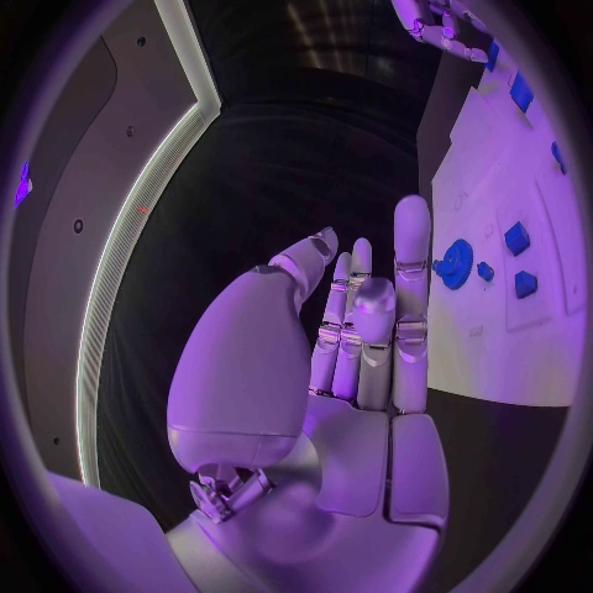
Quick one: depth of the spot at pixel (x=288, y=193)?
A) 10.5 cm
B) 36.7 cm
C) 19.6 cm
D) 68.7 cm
D) 68.7 cm

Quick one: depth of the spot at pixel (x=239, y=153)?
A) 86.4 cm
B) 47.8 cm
A) 86.4 cm

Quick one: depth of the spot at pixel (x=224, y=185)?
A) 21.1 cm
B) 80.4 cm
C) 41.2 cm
B) 80.4 cm

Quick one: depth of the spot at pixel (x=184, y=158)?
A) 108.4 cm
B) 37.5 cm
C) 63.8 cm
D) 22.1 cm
A) 108.4 cm

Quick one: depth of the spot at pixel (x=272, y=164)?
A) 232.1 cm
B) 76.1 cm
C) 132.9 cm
B) 76.1 cm

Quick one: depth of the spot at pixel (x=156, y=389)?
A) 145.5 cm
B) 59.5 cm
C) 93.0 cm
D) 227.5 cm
B) 59.5 cm

